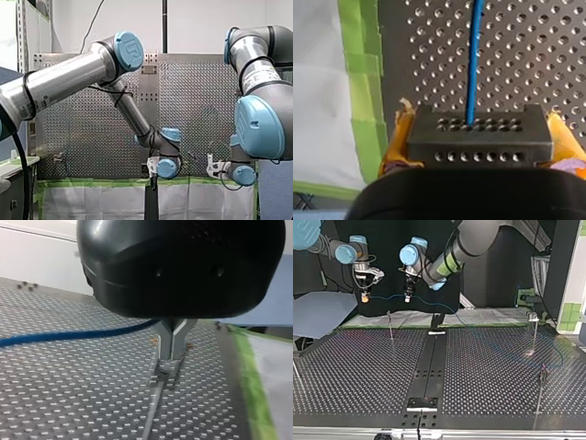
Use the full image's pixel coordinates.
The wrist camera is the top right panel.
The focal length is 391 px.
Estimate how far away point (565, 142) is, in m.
0.124
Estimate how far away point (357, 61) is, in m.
0.431
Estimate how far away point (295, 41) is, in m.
0.438
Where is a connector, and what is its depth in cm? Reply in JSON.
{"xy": [480, 135], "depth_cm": 11.4}
